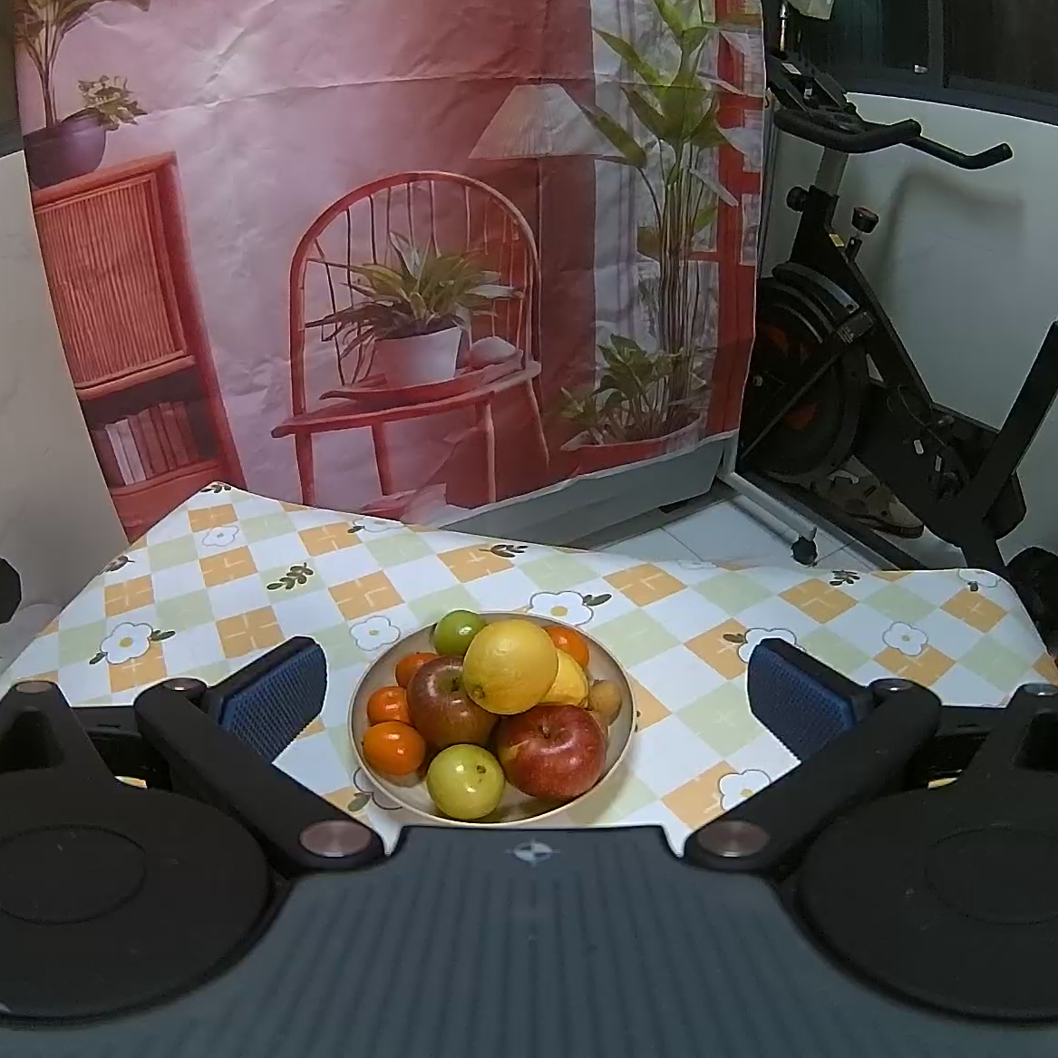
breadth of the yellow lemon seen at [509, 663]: 2 in
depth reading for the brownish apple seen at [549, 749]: 15 in
